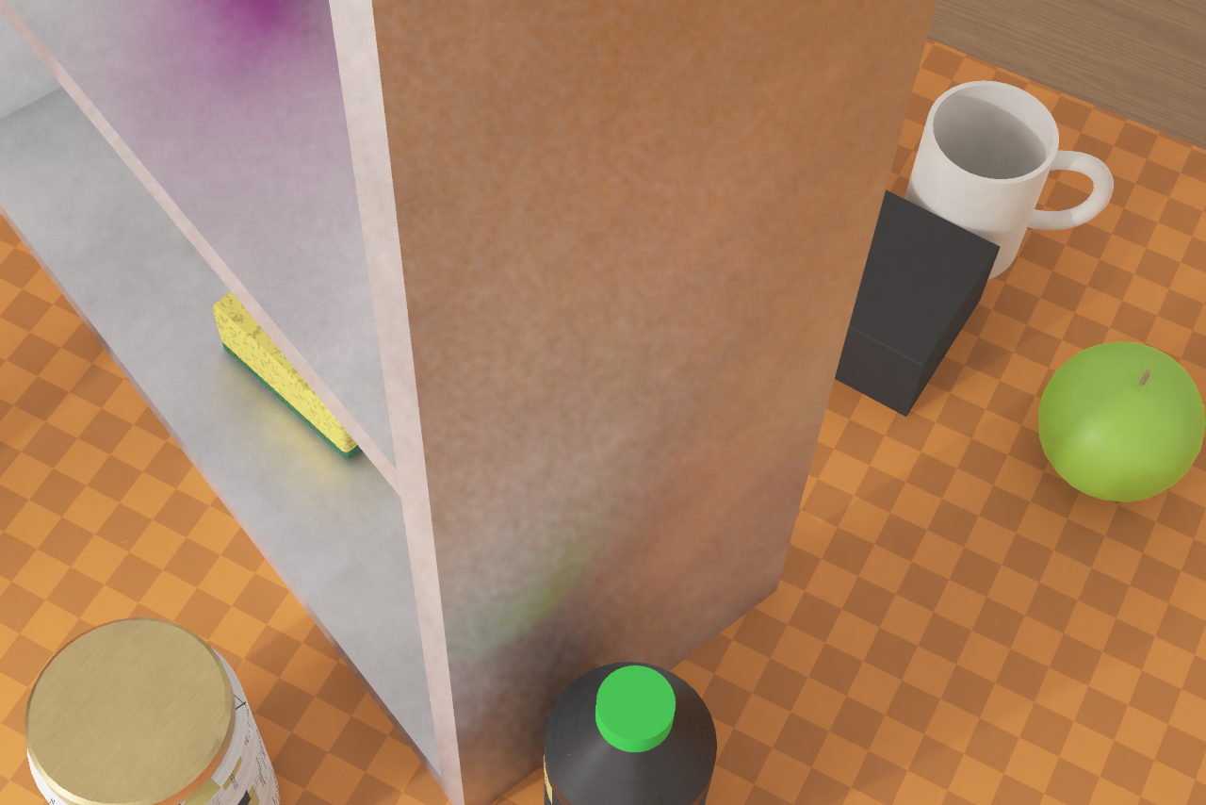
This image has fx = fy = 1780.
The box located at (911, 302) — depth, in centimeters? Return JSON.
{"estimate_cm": 88.4}

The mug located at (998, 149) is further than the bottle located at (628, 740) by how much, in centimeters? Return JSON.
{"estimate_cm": 28.1}

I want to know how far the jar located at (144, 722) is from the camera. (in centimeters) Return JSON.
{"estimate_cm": 68.0}

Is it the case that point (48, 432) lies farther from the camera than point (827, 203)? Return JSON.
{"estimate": true}

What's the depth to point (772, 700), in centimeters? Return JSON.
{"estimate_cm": 82.7}

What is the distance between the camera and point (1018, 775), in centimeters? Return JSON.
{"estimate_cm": 81.2}

